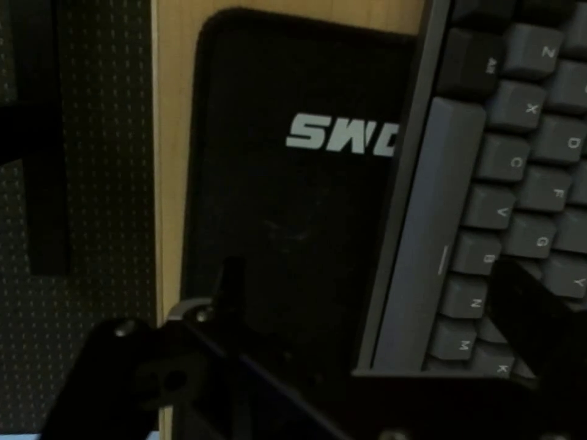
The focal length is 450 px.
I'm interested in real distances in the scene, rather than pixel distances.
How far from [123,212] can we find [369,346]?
2.814 feet

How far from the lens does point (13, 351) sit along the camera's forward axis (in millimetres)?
1014

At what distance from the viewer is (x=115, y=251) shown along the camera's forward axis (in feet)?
3.203

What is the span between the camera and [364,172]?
7.60 inches

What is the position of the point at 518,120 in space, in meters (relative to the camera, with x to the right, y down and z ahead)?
(0.082, -0.036, 0.164)

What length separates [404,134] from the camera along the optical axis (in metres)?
0.175

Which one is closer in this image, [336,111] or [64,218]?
[336,111]

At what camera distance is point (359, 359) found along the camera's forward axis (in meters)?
0.199

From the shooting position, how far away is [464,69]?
6.28 inches

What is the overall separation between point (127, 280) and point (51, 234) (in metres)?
0.183

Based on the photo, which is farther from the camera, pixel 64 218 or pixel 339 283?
pixel 64 218

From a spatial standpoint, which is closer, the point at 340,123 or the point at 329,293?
the point at 340,123

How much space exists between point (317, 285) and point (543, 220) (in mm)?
97

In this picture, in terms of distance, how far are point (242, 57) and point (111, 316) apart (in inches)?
38.57

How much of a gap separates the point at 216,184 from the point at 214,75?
0.142 feet

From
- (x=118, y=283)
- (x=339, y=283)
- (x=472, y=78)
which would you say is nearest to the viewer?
(x=472, y=78)

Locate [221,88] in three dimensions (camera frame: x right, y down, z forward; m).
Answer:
(-0.028, -0.051, 0.175)

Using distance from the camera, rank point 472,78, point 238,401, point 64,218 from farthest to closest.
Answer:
1. point 64,218
2. point 472,78
3. point 238,401

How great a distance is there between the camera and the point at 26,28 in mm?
786

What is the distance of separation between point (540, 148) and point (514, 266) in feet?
0.166

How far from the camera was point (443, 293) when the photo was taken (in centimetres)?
18.6

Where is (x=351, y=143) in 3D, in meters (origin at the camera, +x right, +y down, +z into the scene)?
(0.024, -0.032, 0.188)

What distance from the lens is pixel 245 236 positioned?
0.195m
